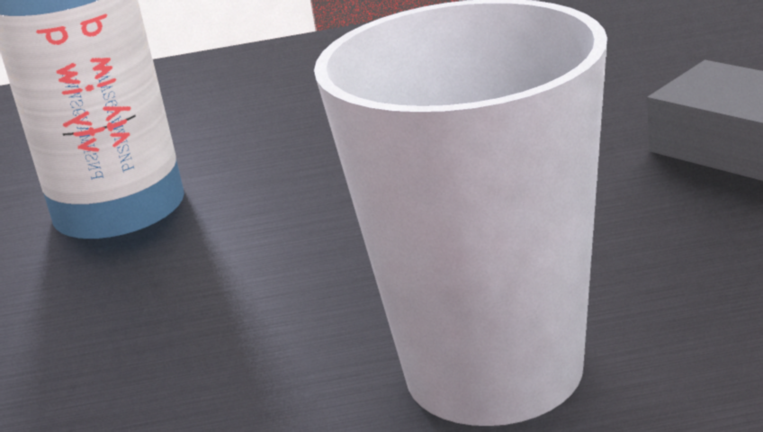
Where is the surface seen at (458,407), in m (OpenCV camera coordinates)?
(0.021, 0.052, 0.325)

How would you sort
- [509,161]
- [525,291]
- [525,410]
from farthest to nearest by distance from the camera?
[525,410] → [525,291] → [509,161]

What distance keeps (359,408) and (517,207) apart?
0.088 meters

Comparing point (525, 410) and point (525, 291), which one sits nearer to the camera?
point (525, 291)

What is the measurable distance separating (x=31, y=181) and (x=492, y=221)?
0.280 meters

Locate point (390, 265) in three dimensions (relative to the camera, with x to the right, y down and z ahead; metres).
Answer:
(0.002, 0.013, 0.308)

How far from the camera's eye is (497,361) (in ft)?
1.026

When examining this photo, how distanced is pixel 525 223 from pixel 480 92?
6.2cm

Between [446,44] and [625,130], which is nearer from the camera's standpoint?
[446,44]

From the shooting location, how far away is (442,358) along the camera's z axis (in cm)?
31.6

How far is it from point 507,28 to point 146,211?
182mm

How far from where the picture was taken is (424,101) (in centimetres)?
33.9

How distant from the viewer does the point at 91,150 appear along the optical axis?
1.428 feet

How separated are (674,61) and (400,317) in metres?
0.258

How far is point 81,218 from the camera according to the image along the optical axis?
0.450 m

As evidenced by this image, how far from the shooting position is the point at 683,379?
0.333 m

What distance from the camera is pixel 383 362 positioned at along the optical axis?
1.177 ft

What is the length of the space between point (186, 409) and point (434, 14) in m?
0.134

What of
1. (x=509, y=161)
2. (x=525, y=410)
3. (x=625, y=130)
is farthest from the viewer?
(x=625, y=130)

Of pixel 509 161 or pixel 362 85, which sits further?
pixel 362 85

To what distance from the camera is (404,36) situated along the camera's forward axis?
0.331 meters

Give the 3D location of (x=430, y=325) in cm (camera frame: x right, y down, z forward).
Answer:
(1.3, 2.8, 31.1)

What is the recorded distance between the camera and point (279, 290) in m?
0.403
